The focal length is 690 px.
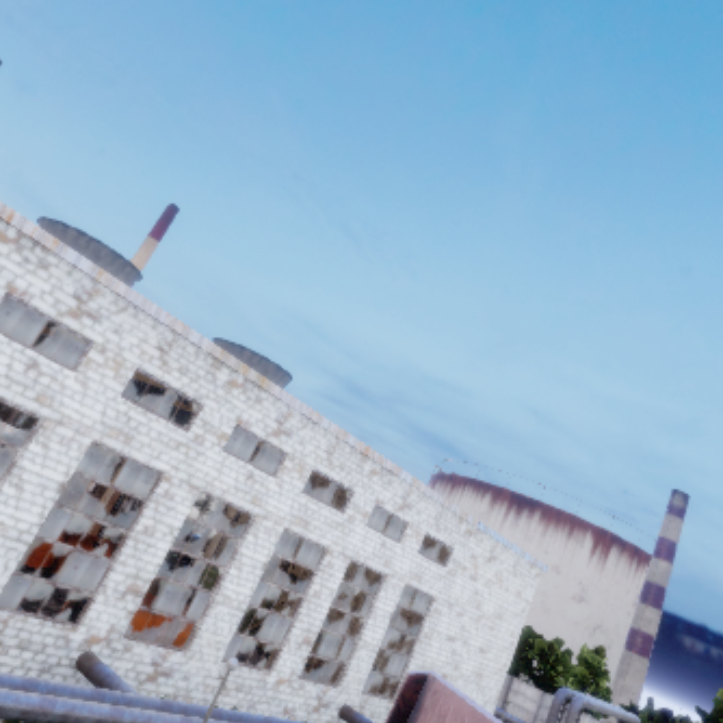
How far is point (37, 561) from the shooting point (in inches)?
1418

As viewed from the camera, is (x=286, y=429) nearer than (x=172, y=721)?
No

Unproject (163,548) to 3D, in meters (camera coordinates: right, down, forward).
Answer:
(-6.49, 6.19, 24.56)

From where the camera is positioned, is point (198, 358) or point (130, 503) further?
point (130, 503)

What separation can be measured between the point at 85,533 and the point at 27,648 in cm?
1720

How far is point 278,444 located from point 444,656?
58.5 feet

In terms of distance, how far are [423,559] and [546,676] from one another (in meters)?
34.4

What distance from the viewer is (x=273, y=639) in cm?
4222

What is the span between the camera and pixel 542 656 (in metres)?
62.2

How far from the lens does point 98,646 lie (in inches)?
924

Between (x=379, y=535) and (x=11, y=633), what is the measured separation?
15451mm

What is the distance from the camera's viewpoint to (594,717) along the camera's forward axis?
5724cm

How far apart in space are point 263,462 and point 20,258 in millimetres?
31748

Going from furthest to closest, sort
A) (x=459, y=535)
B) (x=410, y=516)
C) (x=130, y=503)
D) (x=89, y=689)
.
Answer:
1. (x=130, y=503)
2. (x=459, y=535)
3. (x=410, y=516)
4. (x=89, y=689)

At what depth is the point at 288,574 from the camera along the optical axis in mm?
42230

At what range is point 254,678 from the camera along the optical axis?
93.0 ft

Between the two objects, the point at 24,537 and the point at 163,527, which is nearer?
the point at 24,537

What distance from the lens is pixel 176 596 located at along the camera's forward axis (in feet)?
144

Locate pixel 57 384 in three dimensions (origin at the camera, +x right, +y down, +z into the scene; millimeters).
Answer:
(-8700, 575, 21144)

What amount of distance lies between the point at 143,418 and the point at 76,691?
7.71 meters

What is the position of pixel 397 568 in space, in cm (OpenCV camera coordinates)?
(189, 970, 3373)

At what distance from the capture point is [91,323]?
2154 centimetres

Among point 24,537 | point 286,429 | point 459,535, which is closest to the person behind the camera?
point 24,537
